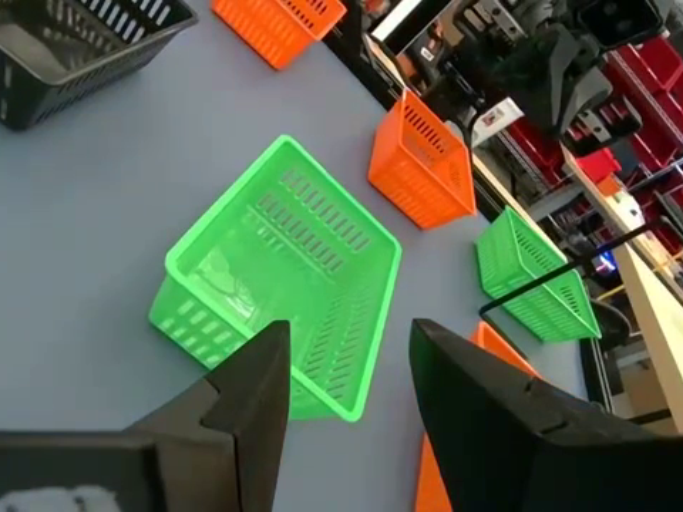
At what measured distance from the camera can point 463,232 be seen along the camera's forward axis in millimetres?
588

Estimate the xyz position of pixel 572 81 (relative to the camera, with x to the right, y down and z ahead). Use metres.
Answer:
(0.185, -0.140, 0.384)

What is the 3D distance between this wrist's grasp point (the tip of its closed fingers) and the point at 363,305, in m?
0.186

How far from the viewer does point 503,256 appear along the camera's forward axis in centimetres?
53.0

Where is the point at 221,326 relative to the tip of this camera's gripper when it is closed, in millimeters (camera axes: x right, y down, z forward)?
(-57, 13, 95)

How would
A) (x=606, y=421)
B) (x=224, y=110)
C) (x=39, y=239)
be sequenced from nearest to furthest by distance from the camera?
1. (x=606, y=421)
2. (x=39, y=239)
3. (x=224, y=110)

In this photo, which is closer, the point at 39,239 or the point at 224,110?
the point at 39,239

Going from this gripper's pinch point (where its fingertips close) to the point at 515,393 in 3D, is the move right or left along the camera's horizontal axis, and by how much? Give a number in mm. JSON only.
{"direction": "right", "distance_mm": 24}

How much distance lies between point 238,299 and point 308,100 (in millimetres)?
282

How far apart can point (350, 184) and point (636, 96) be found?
3903mm

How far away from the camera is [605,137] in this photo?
426mm

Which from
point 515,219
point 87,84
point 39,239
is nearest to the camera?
point 39,239

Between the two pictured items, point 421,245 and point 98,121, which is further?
point 421,245

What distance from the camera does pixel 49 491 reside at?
1.35 inches

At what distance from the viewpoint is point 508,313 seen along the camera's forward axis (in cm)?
55.0

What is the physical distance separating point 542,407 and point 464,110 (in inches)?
23.82

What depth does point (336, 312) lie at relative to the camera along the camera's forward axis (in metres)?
0.316

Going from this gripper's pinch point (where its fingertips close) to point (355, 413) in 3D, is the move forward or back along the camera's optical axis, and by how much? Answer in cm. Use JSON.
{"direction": "forward", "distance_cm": 10.6}

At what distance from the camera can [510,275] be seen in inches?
20.05

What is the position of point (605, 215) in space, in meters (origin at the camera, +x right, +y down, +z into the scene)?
(1.251, -0.192, 2.286)

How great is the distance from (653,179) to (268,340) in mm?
4229

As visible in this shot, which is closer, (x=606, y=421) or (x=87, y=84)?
(x=606, y=421)

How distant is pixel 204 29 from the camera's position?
41.9 cm

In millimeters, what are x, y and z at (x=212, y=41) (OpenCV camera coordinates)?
(-120, -199, 418)

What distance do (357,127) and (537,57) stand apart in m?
0.213

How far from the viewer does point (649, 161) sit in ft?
11.980

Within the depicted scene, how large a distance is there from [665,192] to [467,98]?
3.761 m
